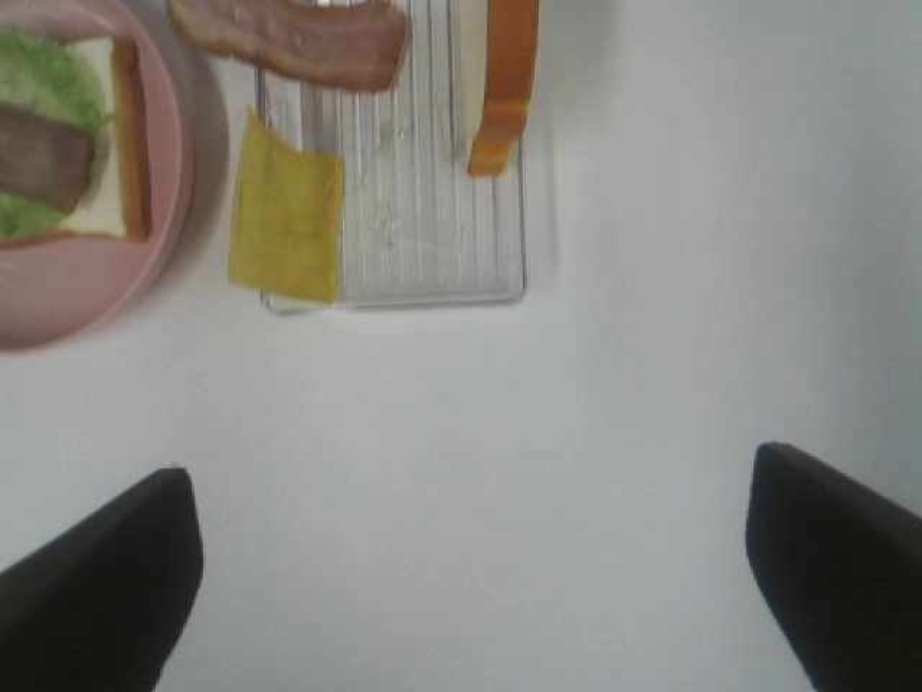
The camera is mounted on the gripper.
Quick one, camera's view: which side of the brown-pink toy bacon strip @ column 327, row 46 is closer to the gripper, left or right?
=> right
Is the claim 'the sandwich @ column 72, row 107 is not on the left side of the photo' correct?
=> no
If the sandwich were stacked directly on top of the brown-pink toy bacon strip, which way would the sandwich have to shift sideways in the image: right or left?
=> right
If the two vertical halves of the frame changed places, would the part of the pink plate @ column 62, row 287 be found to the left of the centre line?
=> no
